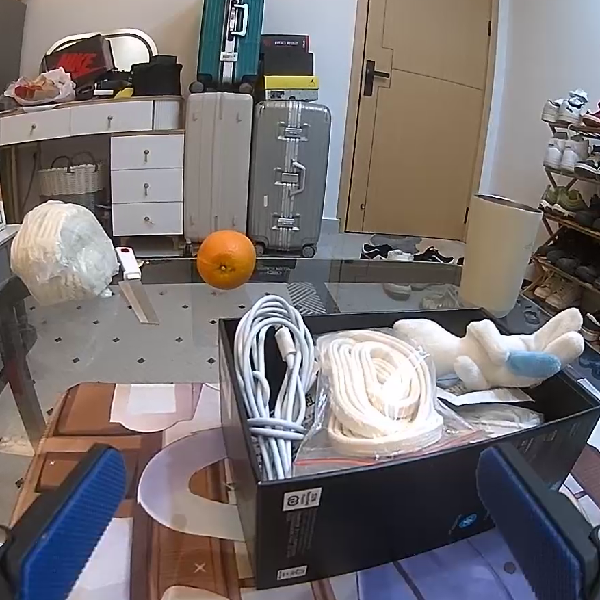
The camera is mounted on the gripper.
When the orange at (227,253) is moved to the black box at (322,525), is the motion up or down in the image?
down
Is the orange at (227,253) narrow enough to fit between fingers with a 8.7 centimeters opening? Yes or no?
yes
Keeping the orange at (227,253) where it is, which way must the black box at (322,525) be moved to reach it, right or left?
left
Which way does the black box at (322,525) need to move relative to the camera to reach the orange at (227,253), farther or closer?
farther
